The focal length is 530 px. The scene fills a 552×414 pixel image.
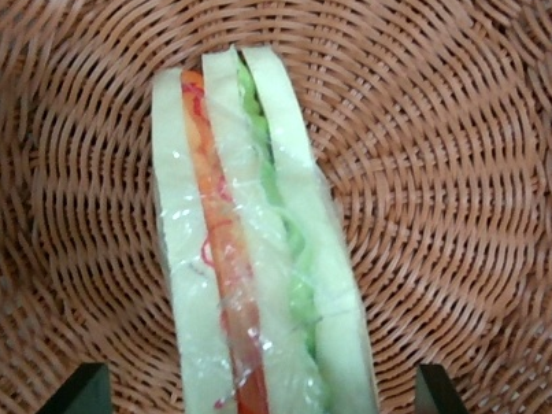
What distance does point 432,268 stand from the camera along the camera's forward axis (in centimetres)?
21.8

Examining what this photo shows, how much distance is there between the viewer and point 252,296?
0.14 metres

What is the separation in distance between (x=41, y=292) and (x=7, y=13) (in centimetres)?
11.4

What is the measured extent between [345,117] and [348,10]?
0.04 meters

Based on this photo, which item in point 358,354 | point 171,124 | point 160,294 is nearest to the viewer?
point 358,354

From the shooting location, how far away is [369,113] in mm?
208

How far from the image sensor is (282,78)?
0.18 meters

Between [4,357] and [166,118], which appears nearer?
[166,118]

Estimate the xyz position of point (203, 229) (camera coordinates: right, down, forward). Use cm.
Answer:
(-2.0, 0.6, 15.0)

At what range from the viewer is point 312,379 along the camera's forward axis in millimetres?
128

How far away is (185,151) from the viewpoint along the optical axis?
166mm

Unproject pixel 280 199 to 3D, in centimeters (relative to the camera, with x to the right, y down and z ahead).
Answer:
(0.1, -0.2, 15.6)

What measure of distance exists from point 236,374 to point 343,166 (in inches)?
4.26

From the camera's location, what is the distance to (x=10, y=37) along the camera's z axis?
0.20 meters

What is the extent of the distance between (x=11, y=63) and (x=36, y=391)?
0.13 meters

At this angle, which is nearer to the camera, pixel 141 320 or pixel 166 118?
pixel 166 118

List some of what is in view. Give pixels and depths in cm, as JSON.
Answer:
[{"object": "basket", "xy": [522, 143], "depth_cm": 20.9}, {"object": "sandwich", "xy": [262, 307], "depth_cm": 13.7}]

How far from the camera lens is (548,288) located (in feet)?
0.69
